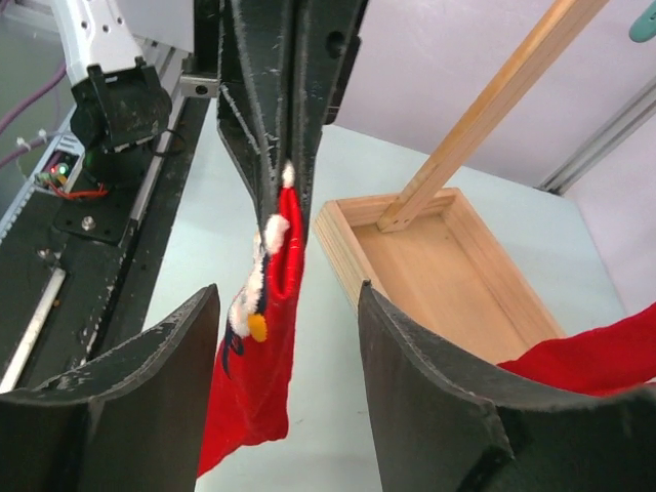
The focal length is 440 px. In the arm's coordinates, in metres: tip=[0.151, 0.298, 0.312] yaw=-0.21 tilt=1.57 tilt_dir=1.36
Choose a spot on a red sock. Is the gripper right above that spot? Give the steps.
Red sock: at (248, 417)
Where the gripper would land: (288, 296)
Gap right in the picture ≈ 0.006 m (measured in the arm's xy plane; from this camera angle, the point appears left of the landing spot)
Gap up in the picture ≈ -0.016 m
Picture right, in the arm's axes = (cos(yaw), sin(yaw)) = (cos(-0.21), sin(-0.21)) = (0.978, -0.208)
Picture up, in the arm's axes = (-sin(yaw), cos(yaw)) = (0.208, 0.978)
Move = gap right * picture right + gap up * picture up = 0.006 * (0.978, -0.208) + (-0.016) * (0.208, 0.978) = (0.003, -0.017) m
New position = tip + move = (0.151, 0.298) + (0.003, -0.017) = (0.154, 0.281) m
Length of the move = sqrt(0.003^2 + (-0.017)^2) = 0.017 m
Lined up (within 0.02 m)? 0.017 < 0.02, so yes
